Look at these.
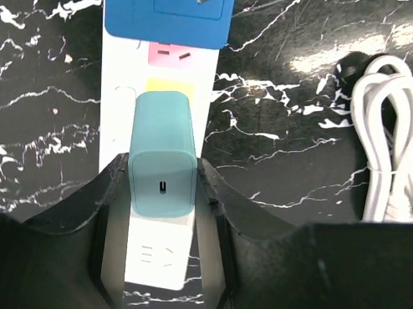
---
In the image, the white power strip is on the left.
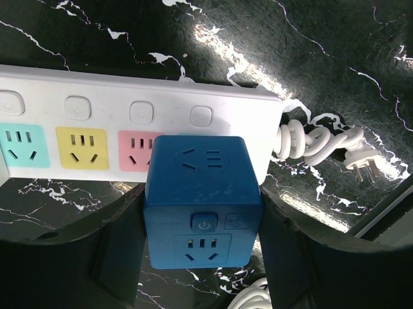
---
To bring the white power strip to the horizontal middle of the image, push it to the right.
